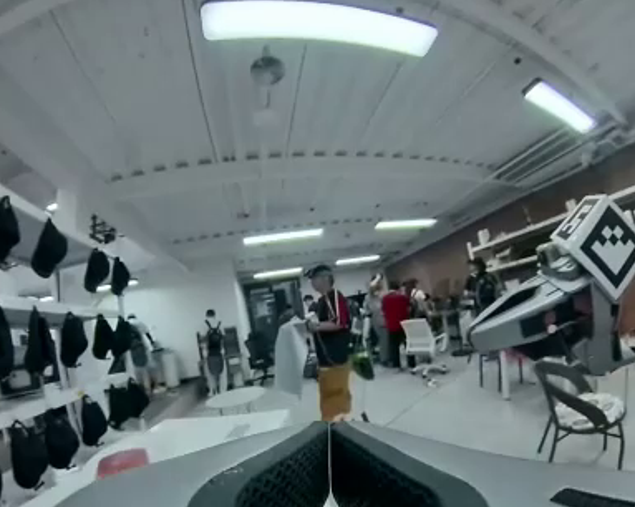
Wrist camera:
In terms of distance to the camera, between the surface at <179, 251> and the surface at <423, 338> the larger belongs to the surface at <179, 251>.
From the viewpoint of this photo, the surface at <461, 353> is 4.02 metres away.
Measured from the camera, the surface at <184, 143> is 2.16 metres away.
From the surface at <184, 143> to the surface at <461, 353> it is 5.19 metres.
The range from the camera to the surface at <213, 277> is 4.96 metres.
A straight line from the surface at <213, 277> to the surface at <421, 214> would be 4.32 metres long.
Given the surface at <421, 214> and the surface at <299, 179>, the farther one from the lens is the surface at <421, 214>.
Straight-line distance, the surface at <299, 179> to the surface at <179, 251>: 2.66 metres.
